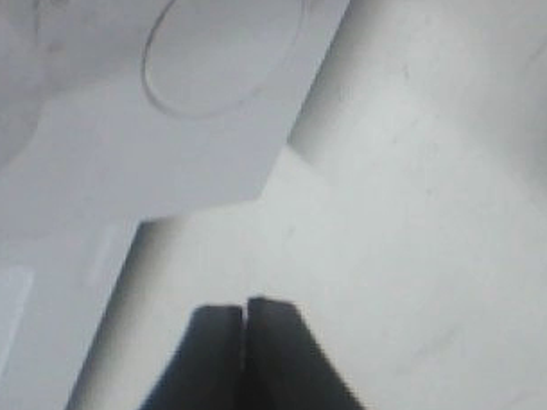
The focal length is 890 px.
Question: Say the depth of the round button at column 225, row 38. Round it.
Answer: The round button at column 225, row 38 appears at a camera distance of 16 centimetres.

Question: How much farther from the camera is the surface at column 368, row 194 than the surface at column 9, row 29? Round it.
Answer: Subtracting the depth of the surface at column 9, row 29 from that of the surface at column 368, row 194 gives 9 centimetres.

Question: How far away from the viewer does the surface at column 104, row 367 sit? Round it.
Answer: The surface at column 104, row 367 has a depth from the camera of 30 centimetres.

